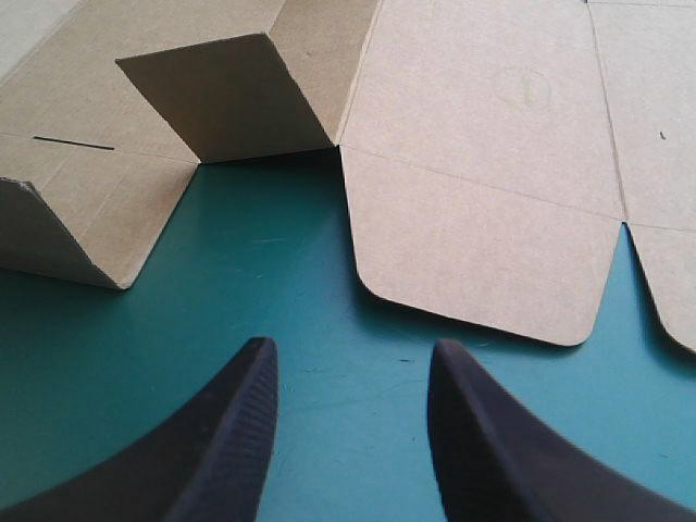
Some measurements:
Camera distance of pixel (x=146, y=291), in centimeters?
28.9 cm

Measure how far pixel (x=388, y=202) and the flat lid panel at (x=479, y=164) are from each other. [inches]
2.8 in

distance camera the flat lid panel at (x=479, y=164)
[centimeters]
33.9 cm

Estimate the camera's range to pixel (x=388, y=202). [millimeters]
309 mm

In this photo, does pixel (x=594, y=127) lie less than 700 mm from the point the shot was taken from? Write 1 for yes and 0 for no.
1

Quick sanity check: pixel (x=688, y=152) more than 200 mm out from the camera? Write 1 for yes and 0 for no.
1

